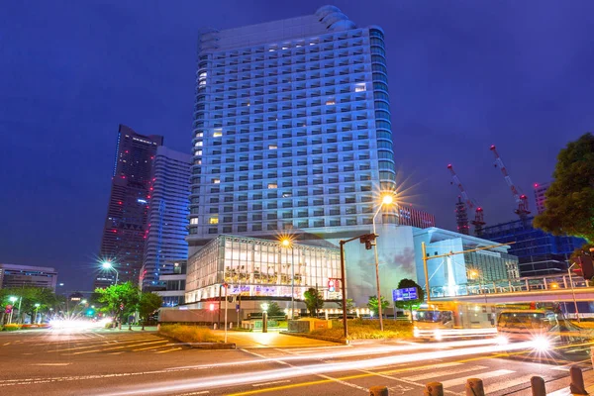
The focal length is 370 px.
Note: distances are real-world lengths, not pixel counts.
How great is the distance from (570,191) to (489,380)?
72.4 feet

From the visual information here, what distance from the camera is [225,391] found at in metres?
10.3

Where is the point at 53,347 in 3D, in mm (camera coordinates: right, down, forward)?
(-16883, 10419, 25609)

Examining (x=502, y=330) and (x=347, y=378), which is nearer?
(x=347, y=378)

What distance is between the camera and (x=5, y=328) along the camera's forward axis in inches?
2283

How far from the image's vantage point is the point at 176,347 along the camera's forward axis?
23.9 meters

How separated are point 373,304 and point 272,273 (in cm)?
2103

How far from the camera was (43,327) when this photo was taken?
255 ft

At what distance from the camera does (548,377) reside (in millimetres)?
11922

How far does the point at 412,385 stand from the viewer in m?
11.0

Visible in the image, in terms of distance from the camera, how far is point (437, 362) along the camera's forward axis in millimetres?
15531

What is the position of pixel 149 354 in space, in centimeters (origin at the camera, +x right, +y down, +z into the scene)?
(-788, 841, 1977)

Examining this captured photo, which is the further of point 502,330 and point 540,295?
point 540,295

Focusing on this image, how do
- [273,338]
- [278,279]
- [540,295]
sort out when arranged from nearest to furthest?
[273,338] → [540,295] → [278,279]

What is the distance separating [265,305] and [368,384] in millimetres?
36443

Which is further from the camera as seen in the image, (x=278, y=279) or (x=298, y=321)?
(x=278, y=279)

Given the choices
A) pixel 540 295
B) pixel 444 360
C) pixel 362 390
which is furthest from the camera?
pixel 540 295

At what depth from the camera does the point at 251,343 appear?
25328 mm

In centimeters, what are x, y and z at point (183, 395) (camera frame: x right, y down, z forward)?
(-304, 529, 988)

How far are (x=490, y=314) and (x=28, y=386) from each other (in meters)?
47.9

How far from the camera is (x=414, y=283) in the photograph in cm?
7575

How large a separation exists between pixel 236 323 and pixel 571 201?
1943 inches

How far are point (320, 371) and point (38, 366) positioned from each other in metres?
12.0
